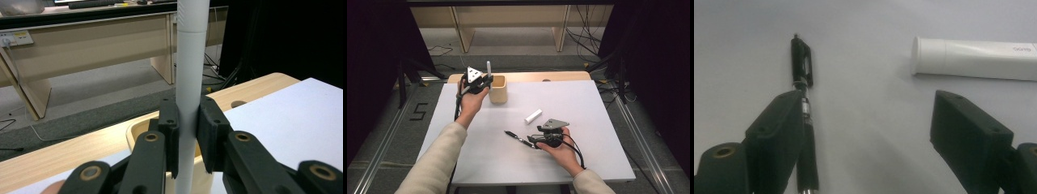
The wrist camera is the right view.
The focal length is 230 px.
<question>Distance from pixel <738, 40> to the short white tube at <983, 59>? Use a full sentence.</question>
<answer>The real-world distance between the short white tube at <983, 59> and pixel <738, 40> is approximately 20.2 centimeters.</answer>
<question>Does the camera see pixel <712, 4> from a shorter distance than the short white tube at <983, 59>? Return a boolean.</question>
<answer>false</answer>
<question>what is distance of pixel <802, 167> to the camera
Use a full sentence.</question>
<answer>The distance from the camera to pixel <802, 167> is 12.1 centimeters.</answer>
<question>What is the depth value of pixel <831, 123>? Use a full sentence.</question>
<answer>From where the picture was taken, pixel <831, 123> is about 14.8 centimeters away.</answer>
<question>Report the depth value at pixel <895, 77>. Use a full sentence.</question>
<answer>The estimated depth of pixel <895, 77> from the camera is 17.1 centimeters.</answer>
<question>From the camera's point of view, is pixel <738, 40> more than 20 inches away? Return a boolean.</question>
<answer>false</answer>
